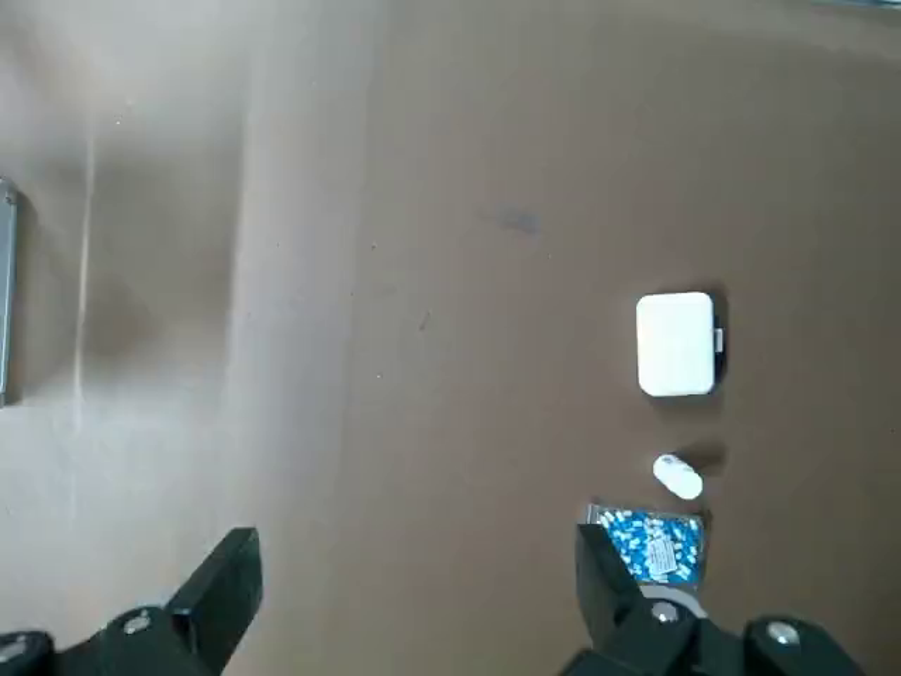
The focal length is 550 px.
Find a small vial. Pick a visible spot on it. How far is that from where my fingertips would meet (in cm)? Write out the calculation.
Where the fingertips would meet: at (422, 531), depth ≈ 15.6 cm
Small vial: at (673, 472), depth ≈ 58.6 cm
Forward = object depth - fingertip depth = 58.6 - 15.6 = 43.0 cm
Right of the fingertips ≈ 24.7 cm
Down from the fingertips ≈ 8.8 cm
Total distance = √(forward² + right² + down²) = √(43.0² + 24.7² + 8.8²) = 50.4 cm
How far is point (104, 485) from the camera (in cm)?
61.8
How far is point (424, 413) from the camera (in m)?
0.611
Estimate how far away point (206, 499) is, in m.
0.620
